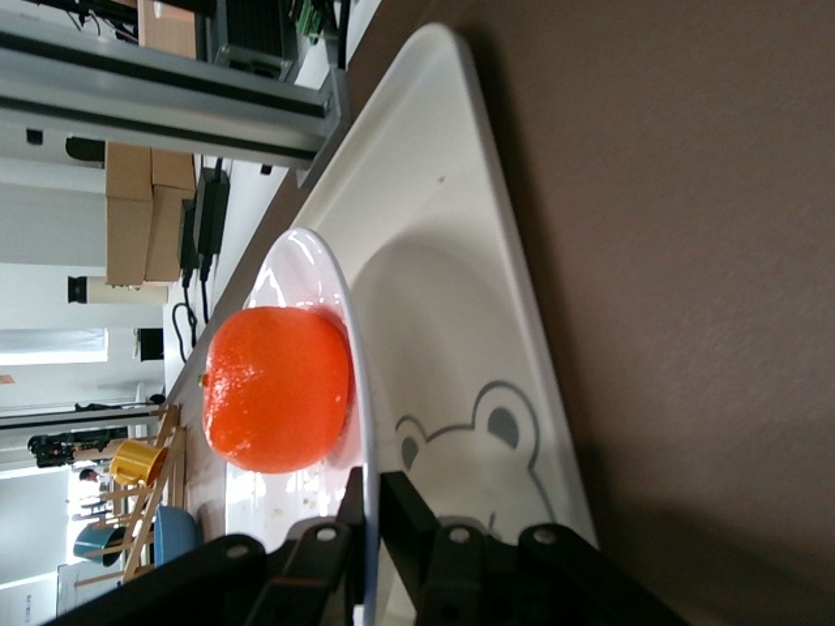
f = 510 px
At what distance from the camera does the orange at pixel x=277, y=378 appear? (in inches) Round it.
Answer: 8 inches
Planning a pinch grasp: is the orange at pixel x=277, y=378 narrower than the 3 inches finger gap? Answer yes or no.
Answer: yes
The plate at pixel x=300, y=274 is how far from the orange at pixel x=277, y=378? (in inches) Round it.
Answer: 2 inches
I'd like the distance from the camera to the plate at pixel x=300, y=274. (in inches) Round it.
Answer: 9 inches
